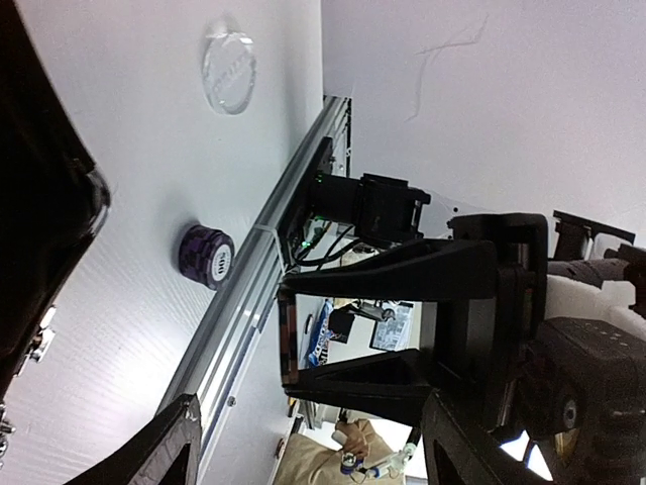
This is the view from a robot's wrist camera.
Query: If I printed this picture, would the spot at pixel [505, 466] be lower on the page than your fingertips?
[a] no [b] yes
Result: b
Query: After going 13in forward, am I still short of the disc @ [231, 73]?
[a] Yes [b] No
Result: b
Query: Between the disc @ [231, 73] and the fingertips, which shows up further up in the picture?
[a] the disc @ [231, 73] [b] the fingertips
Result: a
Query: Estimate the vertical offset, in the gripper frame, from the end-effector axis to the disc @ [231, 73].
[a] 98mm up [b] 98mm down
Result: a
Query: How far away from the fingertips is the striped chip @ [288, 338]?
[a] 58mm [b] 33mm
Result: b
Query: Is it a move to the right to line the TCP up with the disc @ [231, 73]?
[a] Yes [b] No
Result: b
